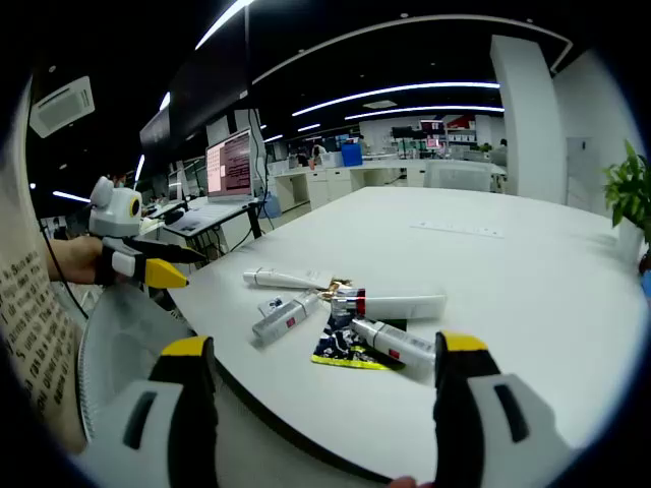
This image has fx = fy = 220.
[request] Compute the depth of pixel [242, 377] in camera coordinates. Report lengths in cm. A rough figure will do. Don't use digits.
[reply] twenty-two centimetres
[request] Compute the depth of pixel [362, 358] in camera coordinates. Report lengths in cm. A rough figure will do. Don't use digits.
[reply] twenty-three centimetres
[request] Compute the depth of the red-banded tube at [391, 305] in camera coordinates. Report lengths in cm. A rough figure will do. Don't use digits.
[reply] twenty-seven centimetres
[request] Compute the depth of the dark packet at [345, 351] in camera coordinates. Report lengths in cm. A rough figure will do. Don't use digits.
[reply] twenty-four centimetres
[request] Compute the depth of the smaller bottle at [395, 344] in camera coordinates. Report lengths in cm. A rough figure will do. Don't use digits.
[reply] twenty-one centimetres
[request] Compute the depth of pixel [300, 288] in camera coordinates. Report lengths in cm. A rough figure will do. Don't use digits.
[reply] forty centimetres
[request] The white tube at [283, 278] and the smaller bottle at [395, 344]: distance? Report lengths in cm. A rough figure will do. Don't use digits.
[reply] twenty-six centimetres
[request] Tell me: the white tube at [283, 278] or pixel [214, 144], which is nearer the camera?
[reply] the white tube at [283, 278]
